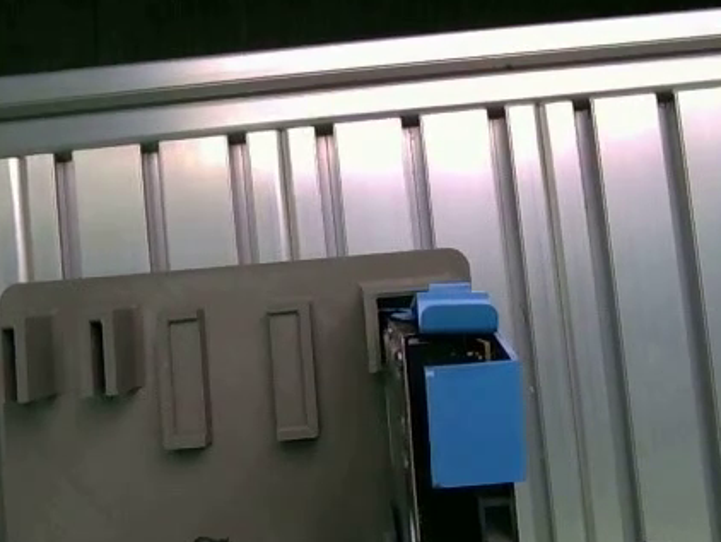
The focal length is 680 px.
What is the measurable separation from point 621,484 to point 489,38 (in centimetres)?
21.1

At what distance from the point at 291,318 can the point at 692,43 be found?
8.81 inches

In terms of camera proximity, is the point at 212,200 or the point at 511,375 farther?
the point at 212,200

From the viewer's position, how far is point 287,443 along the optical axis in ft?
0.966

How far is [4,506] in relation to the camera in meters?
0.302

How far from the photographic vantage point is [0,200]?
1.011ft

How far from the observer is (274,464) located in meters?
0.294

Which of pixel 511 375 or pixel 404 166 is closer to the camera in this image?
pixel 511 375

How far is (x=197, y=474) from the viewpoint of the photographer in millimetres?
295

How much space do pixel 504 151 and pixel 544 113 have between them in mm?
25

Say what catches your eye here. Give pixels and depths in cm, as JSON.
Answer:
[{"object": "disk", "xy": [467, 421], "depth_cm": 14.4}]

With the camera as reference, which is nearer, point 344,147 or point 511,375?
point 511,375

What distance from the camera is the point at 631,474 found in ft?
0.984

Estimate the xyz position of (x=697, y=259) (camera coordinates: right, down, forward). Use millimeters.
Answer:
(154, -5, 301)

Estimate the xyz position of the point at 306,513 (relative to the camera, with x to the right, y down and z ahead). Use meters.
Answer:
(-0.023, 0.104, 0.294)

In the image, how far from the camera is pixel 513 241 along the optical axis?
30.6cm

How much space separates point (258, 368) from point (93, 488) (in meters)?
0.088

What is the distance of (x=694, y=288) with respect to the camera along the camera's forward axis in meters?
0.302
